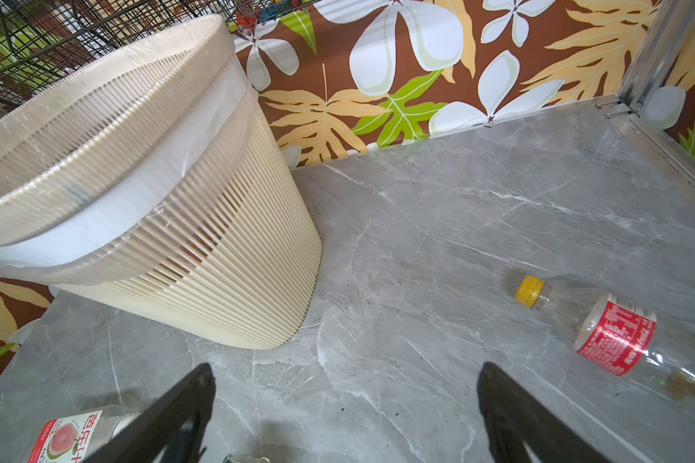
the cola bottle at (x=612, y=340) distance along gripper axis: 4 inches
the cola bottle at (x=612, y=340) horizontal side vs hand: right
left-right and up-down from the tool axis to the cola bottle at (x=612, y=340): 9 inches right, 4 inches down
